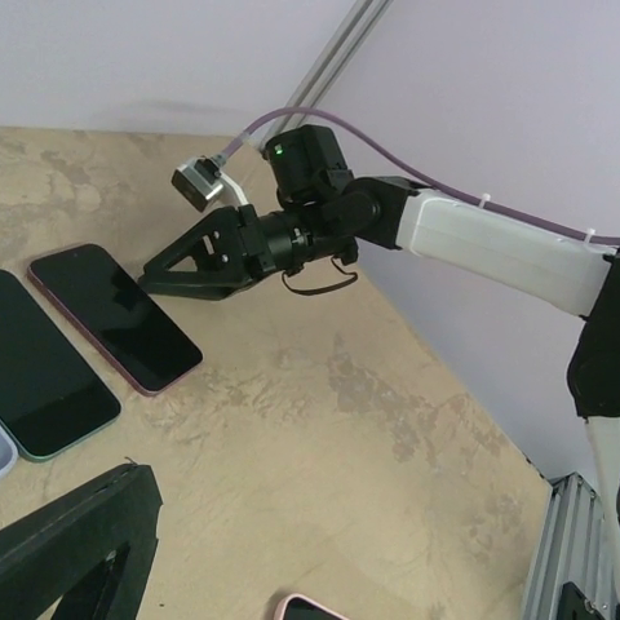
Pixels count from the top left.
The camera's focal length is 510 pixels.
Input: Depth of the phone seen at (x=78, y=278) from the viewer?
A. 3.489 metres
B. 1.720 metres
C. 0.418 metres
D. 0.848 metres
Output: C.
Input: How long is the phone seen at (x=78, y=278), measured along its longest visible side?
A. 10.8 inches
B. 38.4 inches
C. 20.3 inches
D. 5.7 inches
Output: D.
